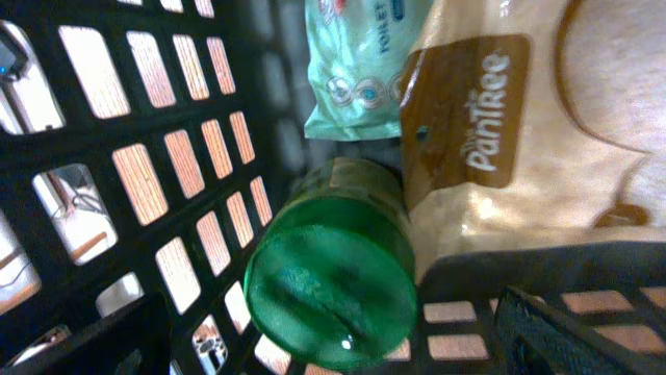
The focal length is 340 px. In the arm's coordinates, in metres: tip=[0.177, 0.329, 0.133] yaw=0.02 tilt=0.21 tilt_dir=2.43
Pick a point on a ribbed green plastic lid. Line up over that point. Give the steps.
Ribbed green plastic lid: at (331, 293)
Where the gripper would land: (340, 269)
Offset right in the picture ~ -0.003 m
Offset up in the picture ~ -0.010 m
Picture right, in the arm's axes = (cos(yaw), sin(yaw)) = (cos(0.02), sin(0.02)) = (1.000, 0.020)
Picture up, in the arm's axes = (-sin(yaw), cos(yaw)) = (-0.020, 1.000)
Move = offset right * picture right + offset up * picture up = -0.003 * (1.000, 0.020) + (-0.010) * (-0.020, 1.000) = (-0.003, -0.010) m
New position = tip + move = (0.177, 0.329) + (-0.003, -0.010) = (0.174, 0.319) m
Distance to move = sqrt((-0.003)**2 + (-0.010)**2) = 0.010 m
Lined up before moving (within 0.02 m)? 0.010 < 0.02, so yes
